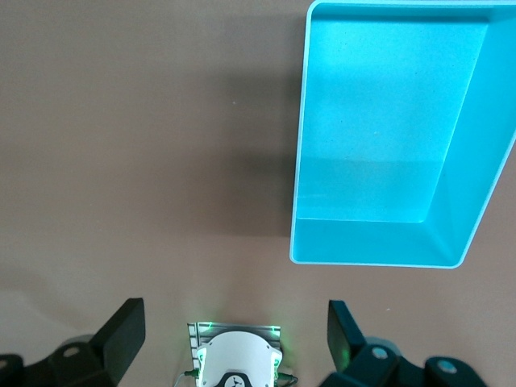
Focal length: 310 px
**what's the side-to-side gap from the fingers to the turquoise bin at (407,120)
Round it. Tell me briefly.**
About 9 inches right.

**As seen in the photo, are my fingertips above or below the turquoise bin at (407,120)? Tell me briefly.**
In the photo, the fingertips are below the turquoise bin at (407,120).

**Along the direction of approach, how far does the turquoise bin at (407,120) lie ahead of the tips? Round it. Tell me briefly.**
Approx. 11 inches.

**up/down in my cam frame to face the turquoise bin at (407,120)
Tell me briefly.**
Should be up.

